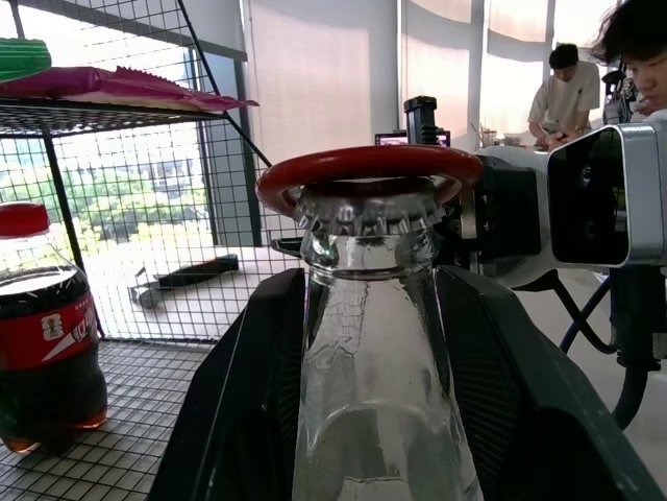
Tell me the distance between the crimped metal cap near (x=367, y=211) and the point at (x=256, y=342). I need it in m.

0.033 m.

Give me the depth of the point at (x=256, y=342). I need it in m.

0.071 m.

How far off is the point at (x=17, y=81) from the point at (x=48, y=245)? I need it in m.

0.127 m.

